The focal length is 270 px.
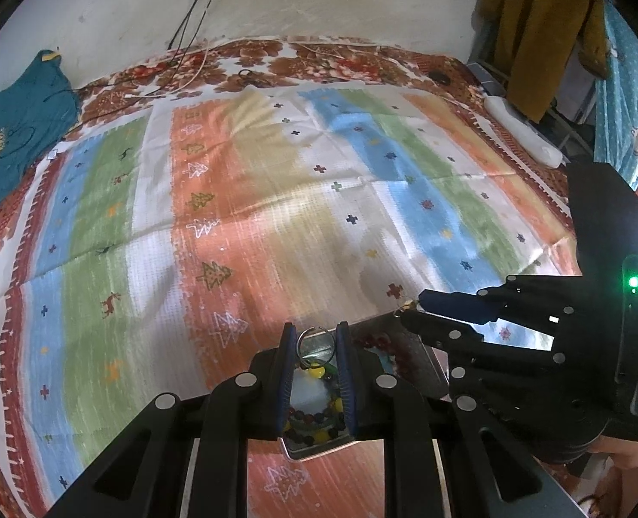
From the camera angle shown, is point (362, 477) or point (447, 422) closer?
point (447, 422)

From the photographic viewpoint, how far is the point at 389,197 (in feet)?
1.267

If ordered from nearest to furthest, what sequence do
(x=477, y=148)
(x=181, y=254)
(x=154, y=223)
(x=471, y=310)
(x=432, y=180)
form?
1. (x=471, y=310)
2. (x=181, y=254)
3. (x=154, y=223)
4. (x=432, y=180)
5. (x=477, y=148)

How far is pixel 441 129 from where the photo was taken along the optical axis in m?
0.597

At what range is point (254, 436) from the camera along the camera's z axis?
6.2 centimetres

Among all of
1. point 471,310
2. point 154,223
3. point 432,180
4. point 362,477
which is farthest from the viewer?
point 432,180

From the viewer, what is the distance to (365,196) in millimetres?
373

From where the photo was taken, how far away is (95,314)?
22.4 cm

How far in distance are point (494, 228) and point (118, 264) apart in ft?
1.944

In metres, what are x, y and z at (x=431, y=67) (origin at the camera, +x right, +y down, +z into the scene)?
(0.477, -0.812, 0.820)

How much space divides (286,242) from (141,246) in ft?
0.605

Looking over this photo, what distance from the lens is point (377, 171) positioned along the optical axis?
1.390ft

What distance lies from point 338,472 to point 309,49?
1059 millimetres

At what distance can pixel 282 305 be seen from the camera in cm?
28.1

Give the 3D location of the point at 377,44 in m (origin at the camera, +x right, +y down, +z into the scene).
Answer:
(0.247, -0.899, 0.810)

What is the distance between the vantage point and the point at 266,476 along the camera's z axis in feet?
0.566

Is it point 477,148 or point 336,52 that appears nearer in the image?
point 477,148

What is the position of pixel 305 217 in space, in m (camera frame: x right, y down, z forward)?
(-0.018, -0.056, 0.350)

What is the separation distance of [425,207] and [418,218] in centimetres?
3.3

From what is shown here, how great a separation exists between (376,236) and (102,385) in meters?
0.382

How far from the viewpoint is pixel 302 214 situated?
351mm

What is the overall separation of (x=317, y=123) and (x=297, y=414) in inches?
19.80

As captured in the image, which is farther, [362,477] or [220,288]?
[220,288]
